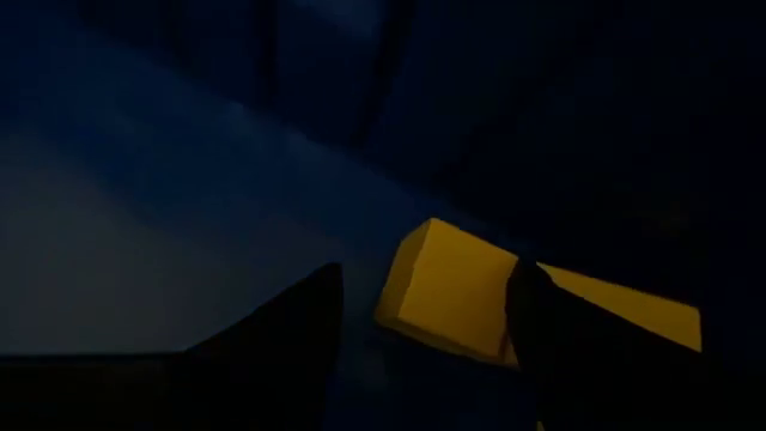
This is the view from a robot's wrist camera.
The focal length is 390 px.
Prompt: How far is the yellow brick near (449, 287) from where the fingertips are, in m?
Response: 0.010 m

